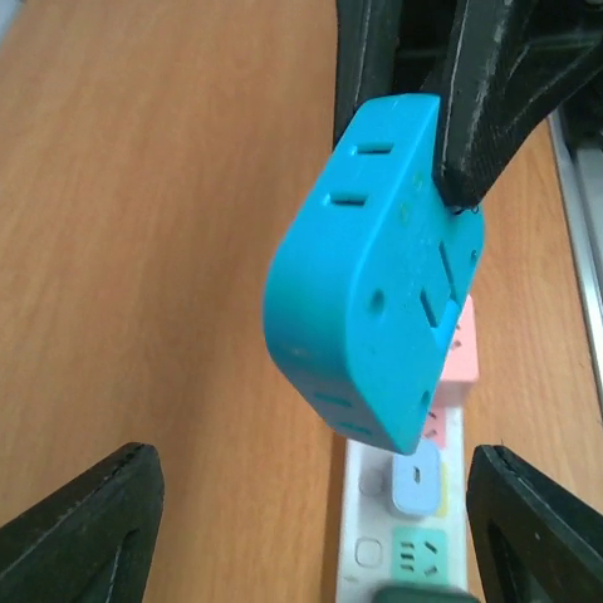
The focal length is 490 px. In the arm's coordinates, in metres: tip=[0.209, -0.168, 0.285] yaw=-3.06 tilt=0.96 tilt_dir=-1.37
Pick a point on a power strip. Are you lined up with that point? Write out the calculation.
Power strip: pixel (388, 547)
Spot straight below the gripper: (378, 537)
Offset right in the picture ≈ 0.006 m
Offset up in the picture ≈ -0.005 m
Picture right, in the arm's axes = (cos(yaw), sin(yaw)) = (cos(-3.06), sin(-3.06)) = (-0.997, -0.082)
Picture up, in the arm's axes = (-sin(yaw), cos(yaw)) = (0.082, -0.997)
Move = offset right × picture right + offset up × picture up = 0.006 × (-0.997, -0.082) + (-0.005) × (0.082, -0.997) = (-0.006, 0.004) m
Target = tip + move = (0.209, -0.168) + (-0.006, 0.004) = (0.203, -0.164) m
Distance to move = √((-0.006)² + 0.004²) = 0.007 m
Lined up (within 0.02 m)? 0.007 < 0.02, so yes
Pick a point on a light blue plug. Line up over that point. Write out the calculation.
Light blue plug: pixel (374, 264)
Spot straight below the gripper: (378, 537)
Offset right in the picture ≈ 0.014 m
Offset up in the picture ≈ 0.026 m
Picture right, in the arm's axes = (cos(yaw), sin(yaw)) = (cos(-3.06), sin(-3.06)) = (-0.997, -0.082)
Picture up, in the arm's axes = (-sin(yaw), cos(yaw)) = (0.082, -0.997)
Move = offset right × picture right + offset up × picture up = 0.014 × (-0.997, -0.082) + 0.026 × (0.082, -0.997) = (-0.012, -0.027) m
Target = tip + move = (0.209, -0.168) + (-0.012, -0.027) = (0.197, -0.195) m
Distance to move = √((-0.012)² + (-0.027)²) = 0.030 m
Already lined up (within 0.02 m)? 0.030 ≥ 0.02, so no
